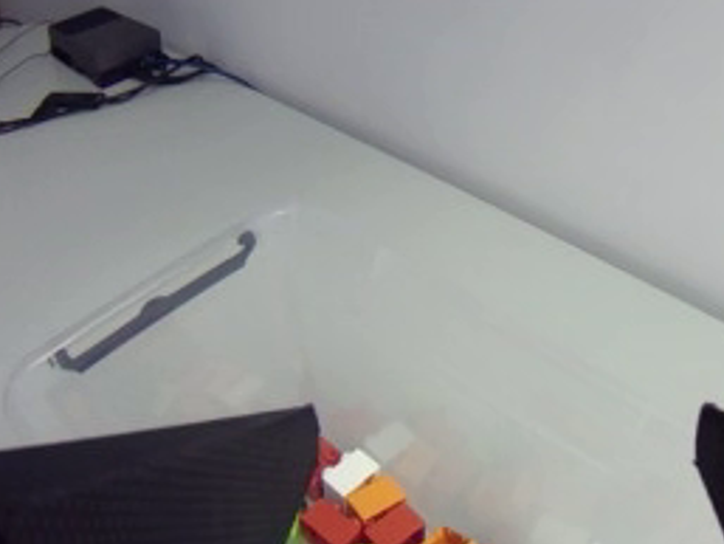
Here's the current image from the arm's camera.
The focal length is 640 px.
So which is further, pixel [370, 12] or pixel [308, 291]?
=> pixel [370, 12]
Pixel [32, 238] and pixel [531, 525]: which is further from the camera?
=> pixel [32, 238]
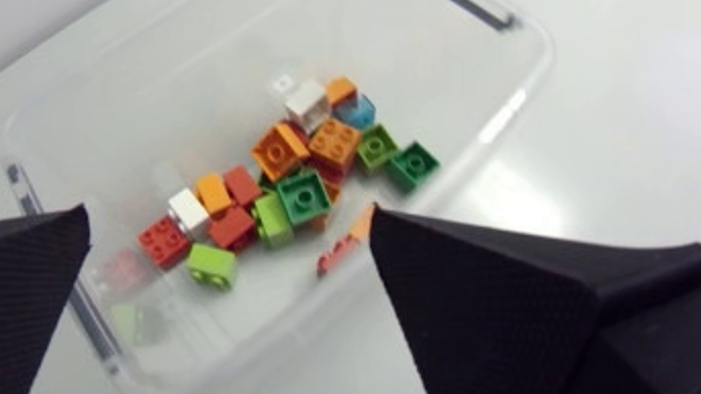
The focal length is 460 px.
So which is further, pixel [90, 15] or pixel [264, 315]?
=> pixel [90, 15]
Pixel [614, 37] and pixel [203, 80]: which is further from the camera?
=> pixel [614, 37]
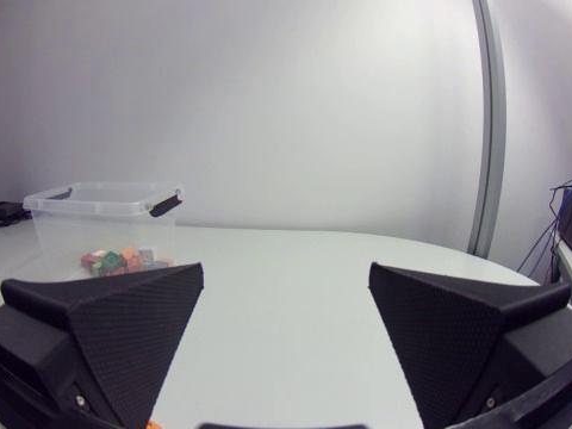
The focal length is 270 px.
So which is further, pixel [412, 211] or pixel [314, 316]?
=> pixel [412, 211]
